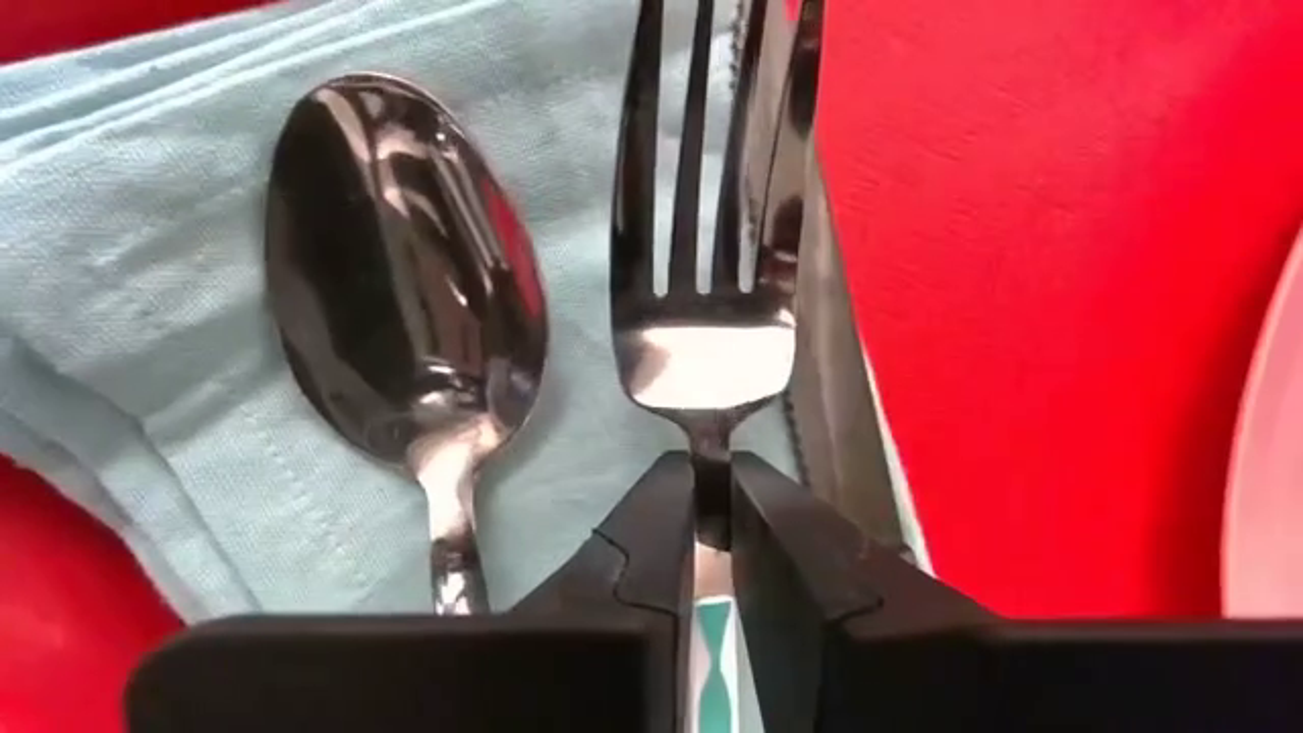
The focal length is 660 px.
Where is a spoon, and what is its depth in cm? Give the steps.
Pixel: (408, 265)
Endpoints: (309, 400), (538, 271)
Apparent span = √((538 − 309)² + (400 − 271)²) = 263 px
True span ≈ 4.1 cm
Distance = focal length × true span / apparent span = 660 × 4.1 / 263 = 10.3 cm
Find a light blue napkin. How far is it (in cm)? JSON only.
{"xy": [165, 306], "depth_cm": 9.5}
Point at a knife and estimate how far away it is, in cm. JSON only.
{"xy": [819, 416], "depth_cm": 12.4}
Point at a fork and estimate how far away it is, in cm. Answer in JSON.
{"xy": [707, 363], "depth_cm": 10.3}
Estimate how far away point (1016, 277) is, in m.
0.141
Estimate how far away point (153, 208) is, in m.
0.093
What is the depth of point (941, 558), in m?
0.146
